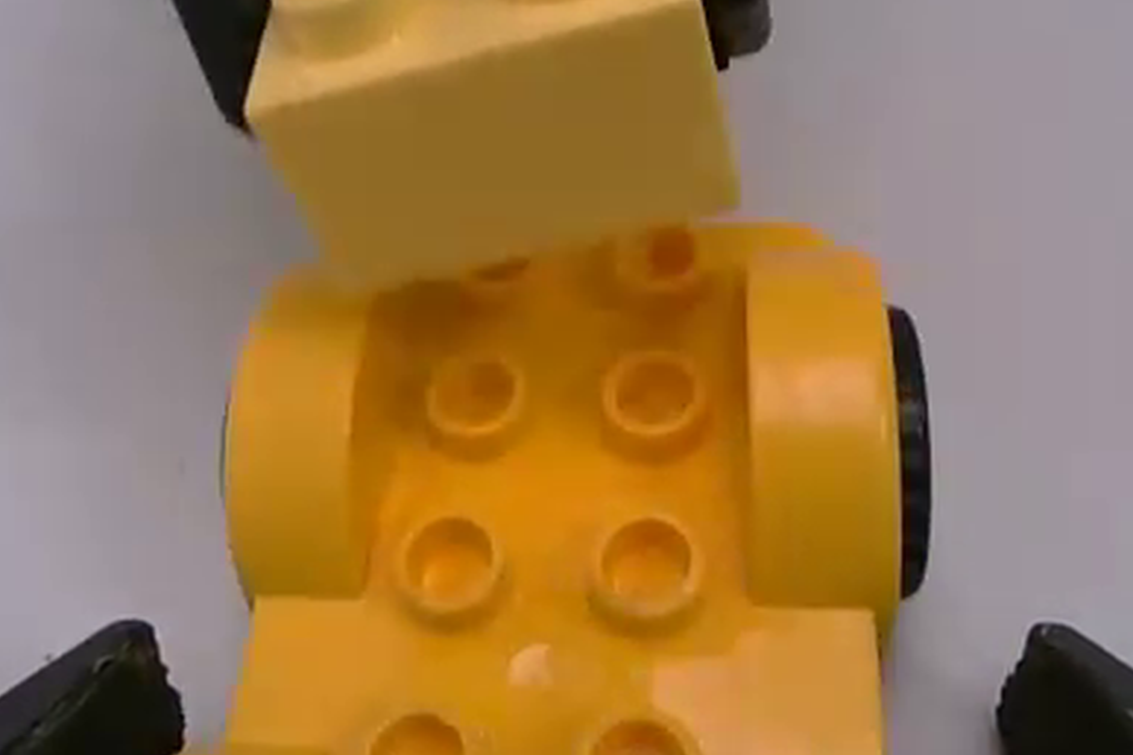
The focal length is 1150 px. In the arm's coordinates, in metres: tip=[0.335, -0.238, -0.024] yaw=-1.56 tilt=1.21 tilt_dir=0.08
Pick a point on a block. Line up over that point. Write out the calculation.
Block: at (493, 133)
Where the gripper would land: (584, 688)
Offset right in the picture ≈ 0.001 m
Offset up in the picture ≈ 0.024 m
Picture right, in the arm's axes = (cos(yaw), sin(yaw)) = (cos(-1.56), sin(-1.56)) = (0.011, -1.000)
Picture up, in the arm's axes = (-sin(yaw), cos(yaw)) = (1.000, 0.011)
Move = offset right × picture right + offset up × picture up = 0.001 × (0.011, -1.000) + 0.024 × (1.000, 0.011) = (0.024, -0.001) m
New position = tip + move = (0.335, -0.238) + (0.024, -0.001) = (0.359, -0.239) m
Length of the move = √(0.024² + (-0.001)²) = 0.024 m
Lined up before moving (within 0.02 m)? 0.024 ≥ 0.02, so no
